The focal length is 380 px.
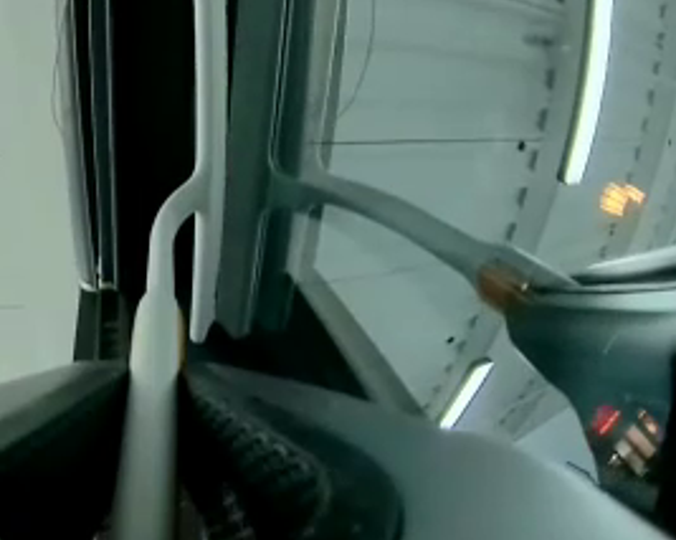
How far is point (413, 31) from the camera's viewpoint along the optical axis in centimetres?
148.0

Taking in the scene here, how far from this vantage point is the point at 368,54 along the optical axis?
1.43 m

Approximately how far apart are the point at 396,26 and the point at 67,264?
162.3cm

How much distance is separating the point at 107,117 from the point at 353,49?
4.560 ft

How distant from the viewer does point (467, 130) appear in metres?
1.91

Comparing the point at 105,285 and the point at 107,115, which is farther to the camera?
the point at 105,285

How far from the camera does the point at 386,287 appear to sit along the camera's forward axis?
2159mm

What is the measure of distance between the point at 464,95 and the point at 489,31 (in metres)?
0.32

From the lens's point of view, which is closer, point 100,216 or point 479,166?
point 100,216

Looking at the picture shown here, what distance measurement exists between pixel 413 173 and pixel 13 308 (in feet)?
6.27

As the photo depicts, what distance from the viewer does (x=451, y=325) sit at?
272.1 cm

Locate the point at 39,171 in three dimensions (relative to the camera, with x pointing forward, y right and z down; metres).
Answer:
(0.947, -0.937, -0.293)

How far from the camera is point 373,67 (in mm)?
1466

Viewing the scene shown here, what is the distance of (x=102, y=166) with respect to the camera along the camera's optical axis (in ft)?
0.77

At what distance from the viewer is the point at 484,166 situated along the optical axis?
6.925 feet

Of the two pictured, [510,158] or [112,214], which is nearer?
[112,214]

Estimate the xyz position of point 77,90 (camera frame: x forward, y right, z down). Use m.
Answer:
(0.213, -0.182, -0.130)
